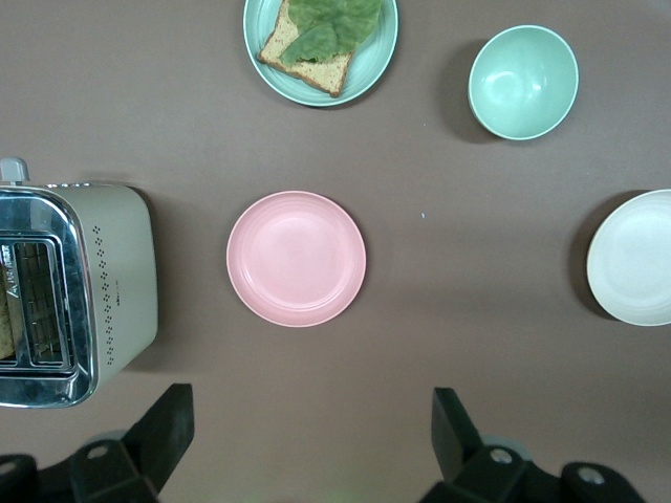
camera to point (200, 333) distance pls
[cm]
62.9
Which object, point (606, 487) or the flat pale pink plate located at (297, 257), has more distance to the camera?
flat pale pink plate located at (297, 257)
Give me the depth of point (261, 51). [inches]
20.6
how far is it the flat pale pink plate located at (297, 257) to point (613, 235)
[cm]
45.4
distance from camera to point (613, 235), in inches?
22.5
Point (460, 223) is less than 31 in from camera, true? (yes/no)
Yes
